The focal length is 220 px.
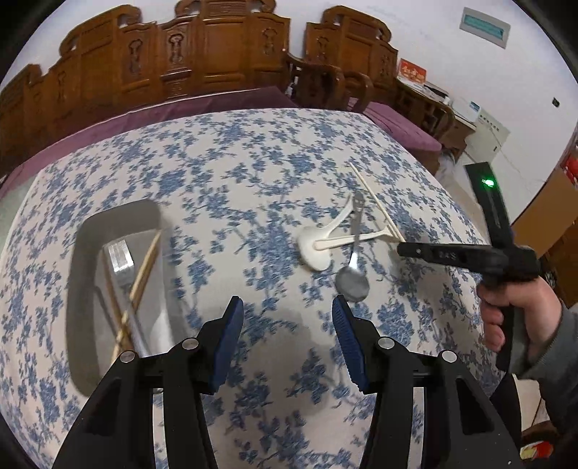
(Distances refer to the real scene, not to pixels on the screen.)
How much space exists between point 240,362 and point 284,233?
0.17 m

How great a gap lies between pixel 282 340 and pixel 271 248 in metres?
0.11

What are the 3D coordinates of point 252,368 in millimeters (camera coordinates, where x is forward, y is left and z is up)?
(188, 35, -118)

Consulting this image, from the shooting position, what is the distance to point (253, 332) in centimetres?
20.9

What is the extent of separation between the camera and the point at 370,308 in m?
0.24

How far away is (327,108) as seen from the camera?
2.264 ft

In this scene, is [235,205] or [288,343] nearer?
[288,343]

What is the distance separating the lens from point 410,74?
1.09m

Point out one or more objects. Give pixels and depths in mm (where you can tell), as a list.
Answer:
- tray (81, 252)
- steel fork (121, 259): 212 mm

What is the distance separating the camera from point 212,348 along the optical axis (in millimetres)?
76

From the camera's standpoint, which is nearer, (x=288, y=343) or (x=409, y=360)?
(x=409, y=360)

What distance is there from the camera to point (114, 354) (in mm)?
156

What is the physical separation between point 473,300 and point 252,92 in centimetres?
117.4

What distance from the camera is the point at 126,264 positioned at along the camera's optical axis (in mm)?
214

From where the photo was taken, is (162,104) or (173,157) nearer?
(173,157)

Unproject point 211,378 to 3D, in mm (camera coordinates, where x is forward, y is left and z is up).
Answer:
(64, 27, -46)

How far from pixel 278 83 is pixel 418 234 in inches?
44.20

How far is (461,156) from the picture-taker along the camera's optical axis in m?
1.28
